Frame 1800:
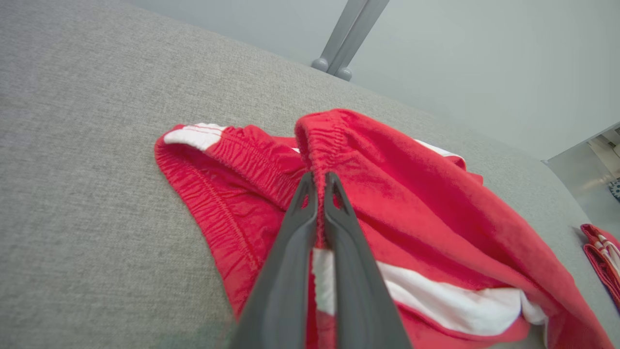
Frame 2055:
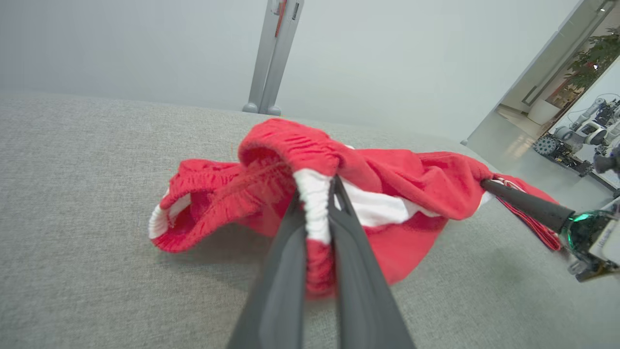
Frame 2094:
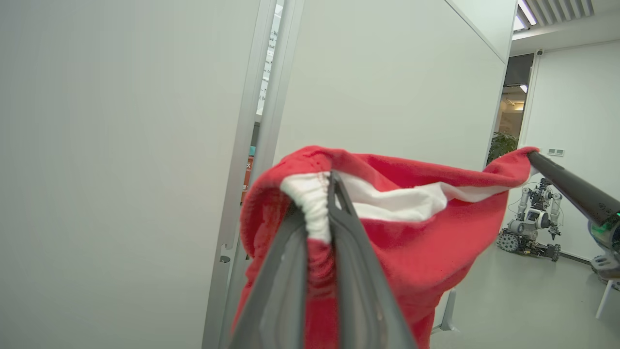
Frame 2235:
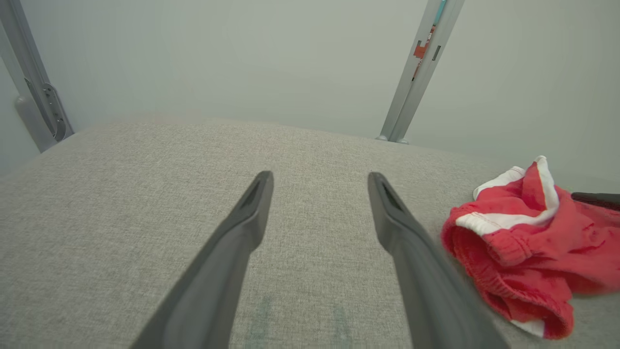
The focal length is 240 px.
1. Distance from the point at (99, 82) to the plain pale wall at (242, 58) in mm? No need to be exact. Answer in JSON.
{"value_mm": 427}
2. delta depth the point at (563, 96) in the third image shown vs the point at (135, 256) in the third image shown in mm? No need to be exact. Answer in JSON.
{"value_mm": 2633}
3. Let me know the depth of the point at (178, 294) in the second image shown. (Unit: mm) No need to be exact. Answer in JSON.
{"value_mm": 141}
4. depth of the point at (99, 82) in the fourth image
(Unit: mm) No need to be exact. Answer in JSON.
{"value_mm": 640}
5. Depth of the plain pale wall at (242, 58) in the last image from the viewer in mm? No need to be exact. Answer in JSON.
{"value_mm": 594}
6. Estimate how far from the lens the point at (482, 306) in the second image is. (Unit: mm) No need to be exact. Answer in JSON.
{"value_mm": 215}
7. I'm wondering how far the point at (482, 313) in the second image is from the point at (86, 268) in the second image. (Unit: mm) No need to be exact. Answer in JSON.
{"value_mm": 311}
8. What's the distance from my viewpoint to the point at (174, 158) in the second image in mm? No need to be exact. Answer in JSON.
{"value_mm": 223}
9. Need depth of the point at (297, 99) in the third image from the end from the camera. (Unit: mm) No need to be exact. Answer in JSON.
{"value_mm": 687}
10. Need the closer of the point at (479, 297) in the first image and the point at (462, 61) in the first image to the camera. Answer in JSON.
{"value": "point at (479, 297) in the first image"}
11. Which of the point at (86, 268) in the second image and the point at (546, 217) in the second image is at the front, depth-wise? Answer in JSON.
{"value": "point at (86, 268) in the second image"}
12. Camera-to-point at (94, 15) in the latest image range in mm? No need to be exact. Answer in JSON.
{"value_mm": 546}
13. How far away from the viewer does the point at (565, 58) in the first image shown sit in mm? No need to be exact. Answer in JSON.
{"value_mm": 569}
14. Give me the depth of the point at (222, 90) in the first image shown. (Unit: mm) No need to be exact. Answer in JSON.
{"value_mm": 189}
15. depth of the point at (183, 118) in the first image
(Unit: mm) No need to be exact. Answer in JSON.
{"value_mm": 158}
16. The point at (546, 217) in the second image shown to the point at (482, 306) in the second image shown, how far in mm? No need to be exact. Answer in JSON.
{"value_mm": 104}
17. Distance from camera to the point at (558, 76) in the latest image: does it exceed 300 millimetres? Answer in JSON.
{"value": true}
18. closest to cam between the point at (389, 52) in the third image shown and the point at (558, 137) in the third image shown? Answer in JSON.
{"value": "point at (389, 52) in the third image shown"}
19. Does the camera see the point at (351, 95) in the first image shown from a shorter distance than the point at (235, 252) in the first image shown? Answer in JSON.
{"value": false}
